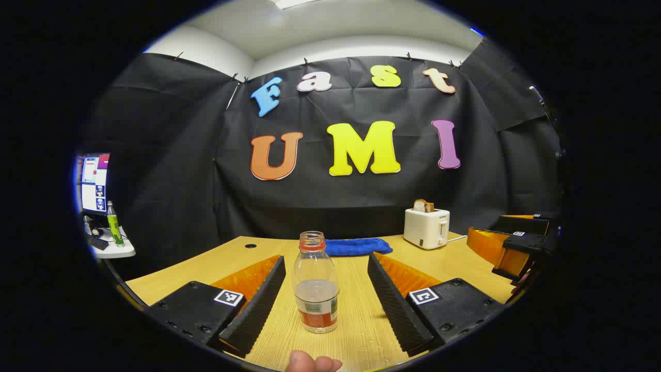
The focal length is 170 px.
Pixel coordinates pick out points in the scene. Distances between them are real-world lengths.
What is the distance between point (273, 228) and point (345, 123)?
0.656 meters

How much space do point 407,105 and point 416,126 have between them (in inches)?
6.00

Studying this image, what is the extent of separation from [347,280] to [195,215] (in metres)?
0.801

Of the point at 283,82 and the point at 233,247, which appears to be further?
the point at 283,82

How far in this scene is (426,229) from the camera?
1.560 ft

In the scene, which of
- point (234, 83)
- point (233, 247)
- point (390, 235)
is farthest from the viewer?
point (234, 83)

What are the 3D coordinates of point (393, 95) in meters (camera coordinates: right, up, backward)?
(0.352, 0.592, -0.716)

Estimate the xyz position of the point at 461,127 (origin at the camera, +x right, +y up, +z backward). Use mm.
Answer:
(731, 397, -632)

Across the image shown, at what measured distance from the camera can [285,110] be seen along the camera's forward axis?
78.4 cm

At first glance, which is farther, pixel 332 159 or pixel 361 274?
pixel 332 159

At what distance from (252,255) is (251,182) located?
1.341 feet

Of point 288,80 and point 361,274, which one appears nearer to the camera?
point 361,274

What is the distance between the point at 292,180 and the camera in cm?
73.2

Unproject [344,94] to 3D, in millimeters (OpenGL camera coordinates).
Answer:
(81, 582, -748)

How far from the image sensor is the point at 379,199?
0.695m

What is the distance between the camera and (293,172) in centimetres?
73.6

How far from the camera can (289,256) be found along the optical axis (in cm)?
52.9

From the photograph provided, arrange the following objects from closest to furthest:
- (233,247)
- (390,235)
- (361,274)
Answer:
1. (361,274)
2. (233,247)
3. (390,235)

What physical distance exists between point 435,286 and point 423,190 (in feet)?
2.398

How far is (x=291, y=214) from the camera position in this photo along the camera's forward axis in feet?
2.364

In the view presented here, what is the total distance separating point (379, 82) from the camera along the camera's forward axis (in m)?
0.725

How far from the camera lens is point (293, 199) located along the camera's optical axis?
722 millimetres

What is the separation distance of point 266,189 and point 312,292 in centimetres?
65.8
